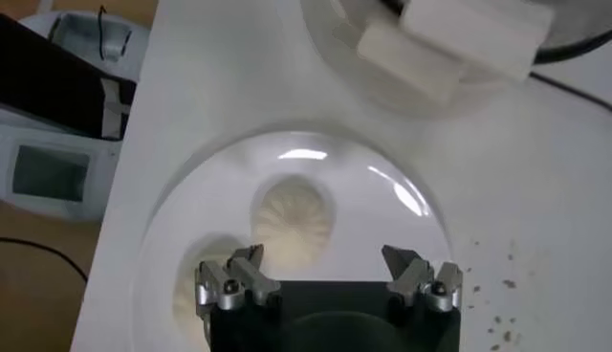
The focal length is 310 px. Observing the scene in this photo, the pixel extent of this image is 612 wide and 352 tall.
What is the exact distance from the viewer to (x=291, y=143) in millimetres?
324

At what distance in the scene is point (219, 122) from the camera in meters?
0.345

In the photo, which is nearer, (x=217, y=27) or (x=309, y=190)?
(x=309, y=190)

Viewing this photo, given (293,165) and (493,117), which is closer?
(293,165)

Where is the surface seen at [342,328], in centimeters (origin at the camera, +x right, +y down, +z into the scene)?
(1.4, 6.4, 13.3)

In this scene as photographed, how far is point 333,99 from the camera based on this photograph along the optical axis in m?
0.365

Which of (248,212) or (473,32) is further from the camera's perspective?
(248,212)

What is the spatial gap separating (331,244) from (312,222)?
46 mm

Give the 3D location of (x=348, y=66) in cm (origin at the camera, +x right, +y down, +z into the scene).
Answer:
(4.7, -13.2, 37.4)

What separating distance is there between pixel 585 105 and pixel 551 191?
12.9 cm

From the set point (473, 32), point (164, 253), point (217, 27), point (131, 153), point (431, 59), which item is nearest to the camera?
point (473, 32)

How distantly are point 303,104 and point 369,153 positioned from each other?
96mm

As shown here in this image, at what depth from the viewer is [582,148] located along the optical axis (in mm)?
395

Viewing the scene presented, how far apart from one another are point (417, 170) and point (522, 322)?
210mm

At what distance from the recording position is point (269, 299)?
0.491 feet

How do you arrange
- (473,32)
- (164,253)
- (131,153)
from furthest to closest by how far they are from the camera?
(131,153)
(164,253)
(473,32)

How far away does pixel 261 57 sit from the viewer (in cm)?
36.3

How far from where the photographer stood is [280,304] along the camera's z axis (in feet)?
0.499

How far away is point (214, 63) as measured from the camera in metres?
0.355

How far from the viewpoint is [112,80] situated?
802 millimetres

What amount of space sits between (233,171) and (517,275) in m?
0.344

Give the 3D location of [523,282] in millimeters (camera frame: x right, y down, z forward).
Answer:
(249, 122, 361)

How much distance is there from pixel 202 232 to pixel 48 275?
3.174 ft
